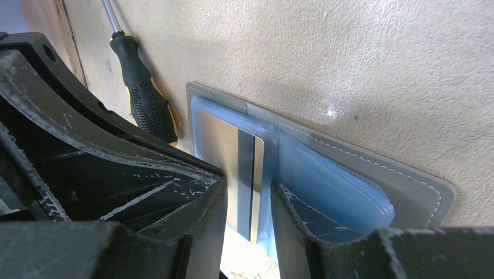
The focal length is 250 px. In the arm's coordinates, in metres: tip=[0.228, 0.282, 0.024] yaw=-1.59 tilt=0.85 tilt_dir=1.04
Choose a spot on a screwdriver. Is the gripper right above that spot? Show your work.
Screwdriver: pixel (150, 104)
Going straight down, the gripper lands at: (253, 185)
Error right in the image ≈ -0.100 m
Error up in the image ≈ 0.030 m
Image right, in the arm's axes = (cos(yaw), sin(yaw)) = (cos(-1.59), sin(-1.59)) = (-0.019, -1.000)
Image up, in the arm's axes = (-sin(yaw), cos(yaw)) = (1.000, -0.019)
Move = error right × image right + error up × image up = -0.100 × (-0.019, -1.000) + 0.030 × (1.000, -0.019) = (0.032, 0.099) m
Goal = tip + move = (0.228, 0.282) + (0.032, 0.099) = (0.260, 0.381) m
Distance to move = √(0.032² + 0.099²) = 0.104 m
Lined up (within 0.02 m)? 0.104 ≥ 0.02, so no
